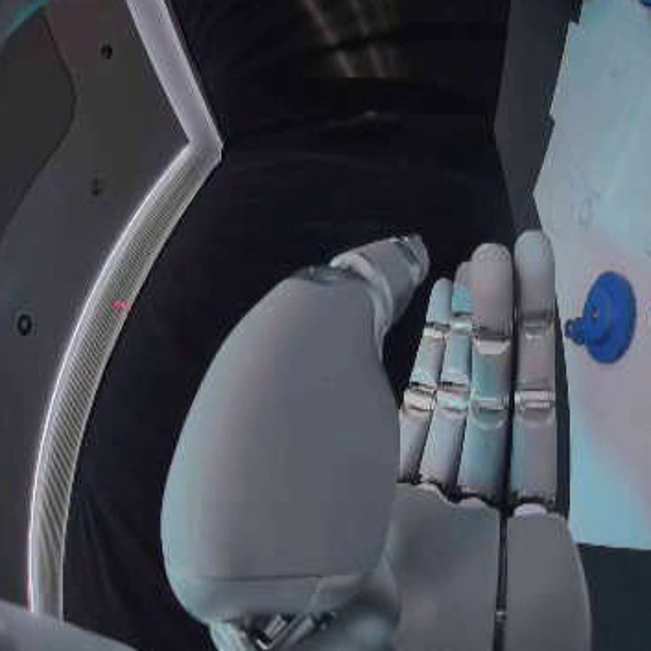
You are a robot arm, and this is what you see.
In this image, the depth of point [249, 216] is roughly 43.3 inches.
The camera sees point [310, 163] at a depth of 43.5 inches.
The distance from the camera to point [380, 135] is 40.1 inches.
